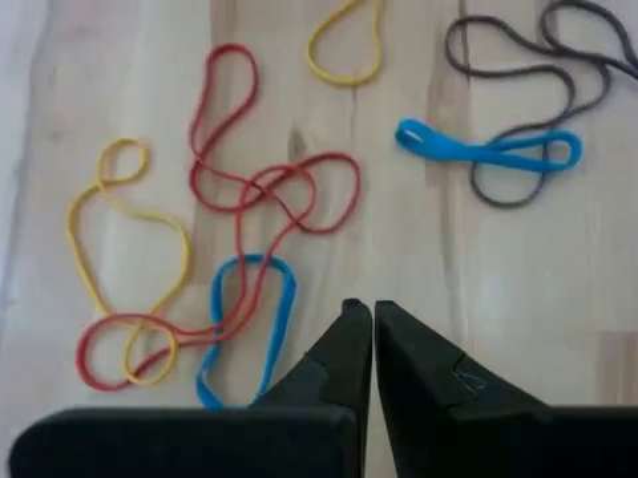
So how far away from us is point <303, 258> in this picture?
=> 19.5 cm.
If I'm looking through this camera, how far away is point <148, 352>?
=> 19.3 cm.
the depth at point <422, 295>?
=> 18.5 cm.
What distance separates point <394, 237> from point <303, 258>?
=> 4.2 cm.
